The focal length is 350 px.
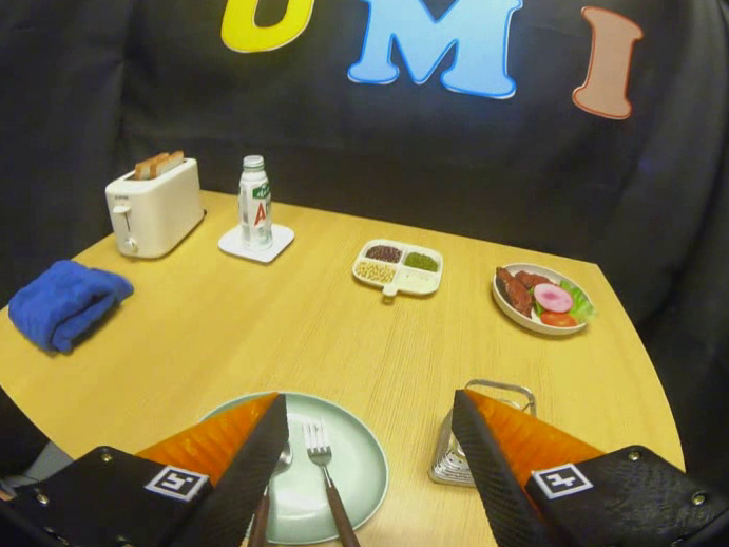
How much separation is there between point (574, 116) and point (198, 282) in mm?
743

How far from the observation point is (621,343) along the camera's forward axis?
1.397 ft

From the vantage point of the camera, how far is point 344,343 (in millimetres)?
441

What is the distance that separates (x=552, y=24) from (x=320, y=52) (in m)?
0.456

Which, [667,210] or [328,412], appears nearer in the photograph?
[328,412]

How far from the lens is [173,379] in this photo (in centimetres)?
35.4

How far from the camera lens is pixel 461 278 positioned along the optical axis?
1.932 ft

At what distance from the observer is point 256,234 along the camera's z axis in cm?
60.0

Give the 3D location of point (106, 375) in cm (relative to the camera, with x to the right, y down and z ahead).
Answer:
(-33.3, 15.3, 33.5)

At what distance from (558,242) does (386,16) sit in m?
0.623

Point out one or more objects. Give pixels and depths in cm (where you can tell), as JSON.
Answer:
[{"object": "pale green plate", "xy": [358, 470], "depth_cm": 27.5}, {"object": "spoon", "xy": [263, 508]}, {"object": "divided snack tray", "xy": [399, 267], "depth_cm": 58.7}, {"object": "table", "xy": [284, 343], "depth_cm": 43.3}, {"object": "white toaster", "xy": [153, 206], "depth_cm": 51.9}, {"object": "wire cutlery holder", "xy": [448, 446]}]

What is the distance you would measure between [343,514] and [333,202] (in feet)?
2.223

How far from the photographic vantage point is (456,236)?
2.377 ft

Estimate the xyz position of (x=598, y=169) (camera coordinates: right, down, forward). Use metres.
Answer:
(0.445, -0.224, 0.521)

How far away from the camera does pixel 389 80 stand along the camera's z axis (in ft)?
1.818

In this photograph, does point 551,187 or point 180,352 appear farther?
point 551,187

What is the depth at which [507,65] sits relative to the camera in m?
0.469
